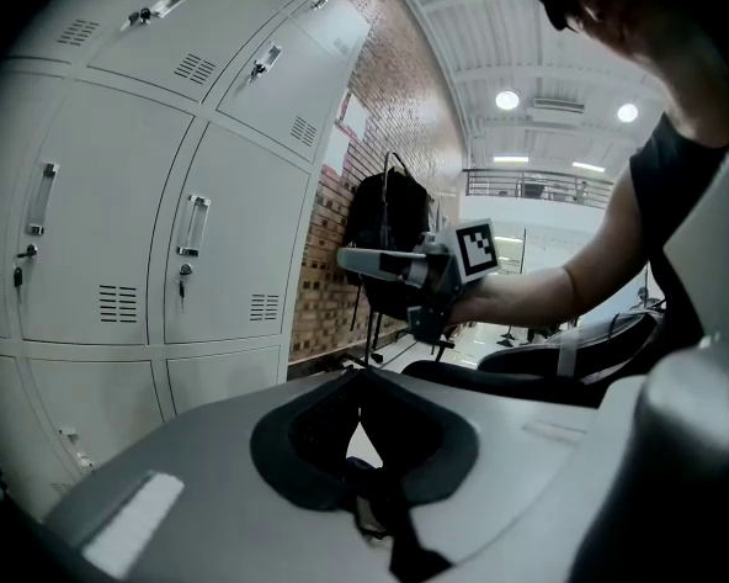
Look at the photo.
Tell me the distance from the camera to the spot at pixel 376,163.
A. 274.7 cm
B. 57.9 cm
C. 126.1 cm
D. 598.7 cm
C. 126.1 cm
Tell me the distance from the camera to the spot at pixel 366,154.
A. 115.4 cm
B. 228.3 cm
A. 115.4 cm
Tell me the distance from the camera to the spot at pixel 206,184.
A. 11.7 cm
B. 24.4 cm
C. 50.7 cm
B. 24.4 cm
